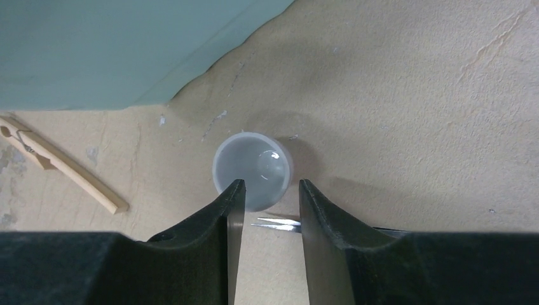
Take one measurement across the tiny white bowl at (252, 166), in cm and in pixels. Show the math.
Real size ~ 4.5 cm
Edges: (218, 147), (285, 191)
Apparent size = sqrt((285 - 218)**2 + (191 - 147)**2) = 80 px
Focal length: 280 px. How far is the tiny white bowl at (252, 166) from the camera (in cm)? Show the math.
Distance from the camera = focal length * real size / apparent size = 280 * 4.5 / 80 = 15.8 cm
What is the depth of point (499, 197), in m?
0.14
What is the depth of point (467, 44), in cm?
14.4
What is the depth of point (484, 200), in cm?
14.7
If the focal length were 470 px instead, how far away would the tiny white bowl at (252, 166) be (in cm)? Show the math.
Distance from the camera = focal length * real size / apparent size = 470 * 4.5 / 80 = 26.4 cm
